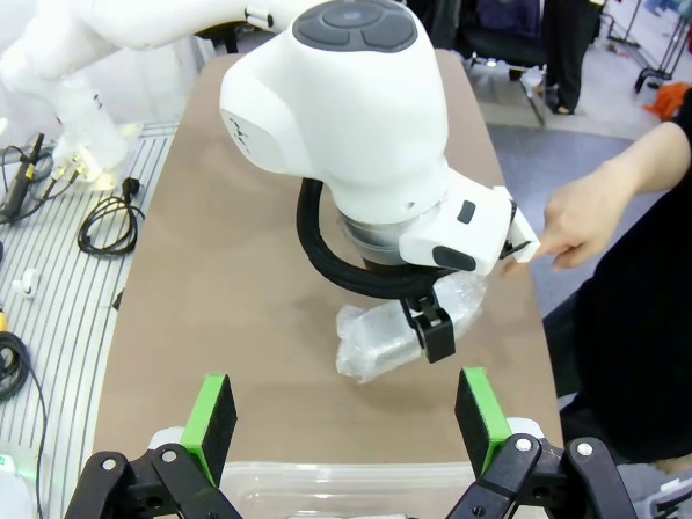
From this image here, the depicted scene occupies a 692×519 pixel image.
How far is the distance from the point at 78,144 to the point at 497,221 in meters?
0.897

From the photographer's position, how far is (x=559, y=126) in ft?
7.232

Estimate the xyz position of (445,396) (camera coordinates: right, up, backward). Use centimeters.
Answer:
(12.1, -16.6, -48.3)

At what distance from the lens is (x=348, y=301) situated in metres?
0.556

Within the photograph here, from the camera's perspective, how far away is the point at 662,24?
3.281 metres

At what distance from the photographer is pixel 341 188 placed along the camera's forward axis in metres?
0.269

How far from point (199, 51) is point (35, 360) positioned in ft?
6.327

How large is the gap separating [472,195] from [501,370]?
0.965ft

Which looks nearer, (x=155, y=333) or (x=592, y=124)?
(x=155, y=333)

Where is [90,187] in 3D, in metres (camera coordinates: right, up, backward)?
(-0.595, 0.170, -0.854)

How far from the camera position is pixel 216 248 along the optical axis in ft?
1.985

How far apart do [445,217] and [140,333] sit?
44.6 cm

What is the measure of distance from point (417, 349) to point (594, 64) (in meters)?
3.346

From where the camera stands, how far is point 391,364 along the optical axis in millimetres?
478

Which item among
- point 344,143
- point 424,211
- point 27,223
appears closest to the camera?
point 344,143

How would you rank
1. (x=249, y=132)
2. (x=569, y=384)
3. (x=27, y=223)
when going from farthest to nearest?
(x=27, y=223) > (x=569, y=384) > (x=249, y=132)

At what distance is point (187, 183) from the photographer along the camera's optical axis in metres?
0.679

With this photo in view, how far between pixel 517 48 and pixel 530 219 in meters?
0.991

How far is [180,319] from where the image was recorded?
543 mm

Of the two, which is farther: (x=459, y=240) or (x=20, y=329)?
(x=20, y=329)

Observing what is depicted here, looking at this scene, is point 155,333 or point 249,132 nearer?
point 249,132

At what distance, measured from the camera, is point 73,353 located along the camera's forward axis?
64.7 centimetres

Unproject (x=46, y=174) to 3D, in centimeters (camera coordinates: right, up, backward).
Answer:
(-79.0, 22.7, -90.5)
